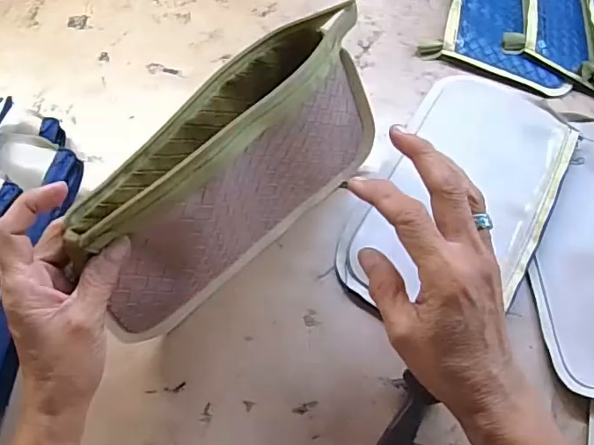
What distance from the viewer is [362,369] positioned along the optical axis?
1.100 ft

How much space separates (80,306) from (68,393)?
47 millimetres

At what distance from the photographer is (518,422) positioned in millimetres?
241

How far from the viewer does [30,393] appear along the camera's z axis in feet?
0.801

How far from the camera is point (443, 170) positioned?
0.256 meters

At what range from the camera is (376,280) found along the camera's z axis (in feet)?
0.884

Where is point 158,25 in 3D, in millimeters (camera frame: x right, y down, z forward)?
(-123, -195, 490)

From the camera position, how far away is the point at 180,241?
0.291 m

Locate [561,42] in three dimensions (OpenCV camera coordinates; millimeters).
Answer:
(253, -177, 446)

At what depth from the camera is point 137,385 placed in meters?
0.329

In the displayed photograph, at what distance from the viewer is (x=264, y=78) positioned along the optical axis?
1.060 ft

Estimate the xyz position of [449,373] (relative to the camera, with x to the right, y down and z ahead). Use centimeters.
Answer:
(7.5, 6.8, 24.4)

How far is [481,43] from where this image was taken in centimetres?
44.6
